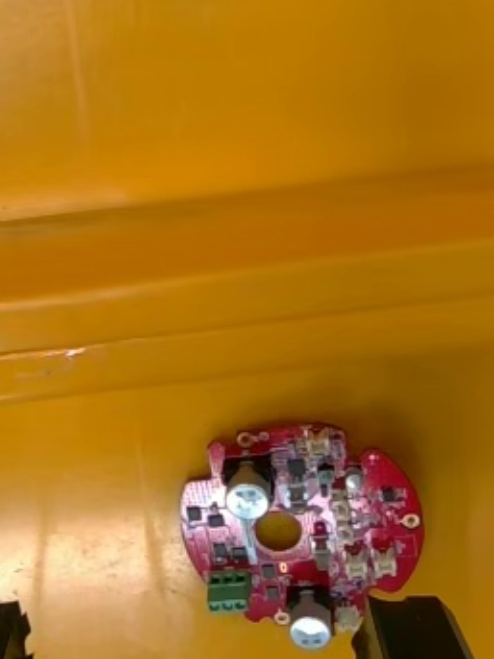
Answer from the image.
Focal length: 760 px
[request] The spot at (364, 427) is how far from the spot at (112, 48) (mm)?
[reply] They're about 163 mm apart.
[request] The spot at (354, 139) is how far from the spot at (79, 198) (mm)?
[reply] They're about 93 mm apart.
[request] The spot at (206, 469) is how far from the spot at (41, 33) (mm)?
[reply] They're about 166 mm apart.
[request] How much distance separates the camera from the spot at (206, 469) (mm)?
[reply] Somewhere near 291 mm.
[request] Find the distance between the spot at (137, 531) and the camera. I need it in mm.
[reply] 300 mm.
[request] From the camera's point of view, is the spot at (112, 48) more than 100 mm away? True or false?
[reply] true
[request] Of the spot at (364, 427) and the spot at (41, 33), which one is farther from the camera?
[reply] Probably the spot at (364, 427).
